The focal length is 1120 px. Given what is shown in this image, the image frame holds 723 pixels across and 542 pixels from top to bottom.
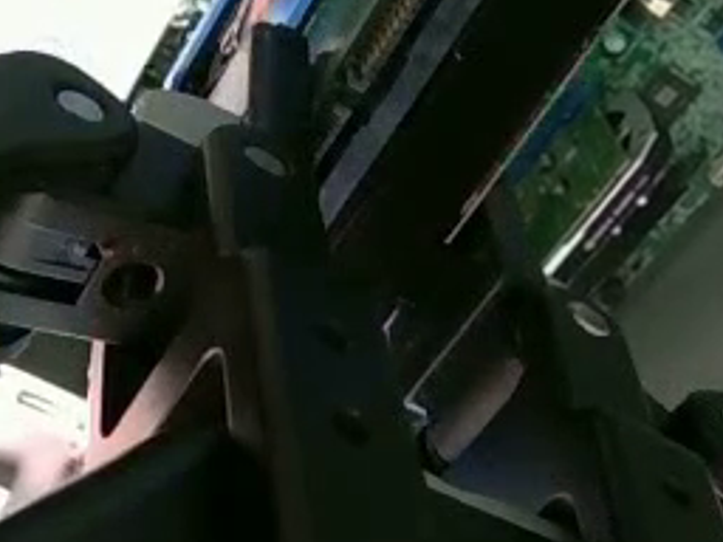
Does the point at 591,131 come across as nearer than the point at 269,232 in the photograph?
No

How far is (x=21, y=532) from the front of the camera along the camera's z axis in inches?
2.80

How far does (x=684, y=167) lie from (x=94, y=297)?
413 millimetres

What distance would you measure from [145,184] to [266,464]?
0.04 meters

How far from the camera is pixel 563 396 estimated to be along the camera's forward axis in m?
0.11

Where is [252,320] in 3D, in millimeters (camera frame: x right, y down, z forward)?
(-9, 4, 90)

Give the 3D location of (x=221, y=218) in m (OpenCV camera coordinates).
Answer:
(-0.013, -0.005, 0.103)

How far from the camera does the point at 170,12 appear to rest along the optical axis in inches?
11.74

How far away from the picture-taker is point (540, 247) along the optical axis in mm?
434

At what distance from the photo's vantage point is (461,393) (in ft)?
0.43

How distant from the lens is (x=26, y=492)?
23.16 inches

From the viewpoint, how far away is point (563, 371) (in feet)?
0.38

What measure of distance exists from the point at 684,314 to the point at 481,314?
14.58 inches

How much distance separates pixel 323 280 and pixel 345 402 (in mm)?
15

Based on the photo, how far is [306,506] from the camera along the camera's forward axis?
0.245 feet

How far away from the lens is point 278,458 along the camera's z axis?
0.08 m

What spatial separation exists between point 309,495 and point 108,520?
1.4cm

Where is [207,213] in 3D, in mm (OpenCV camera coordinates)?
(-15, -6, 108)
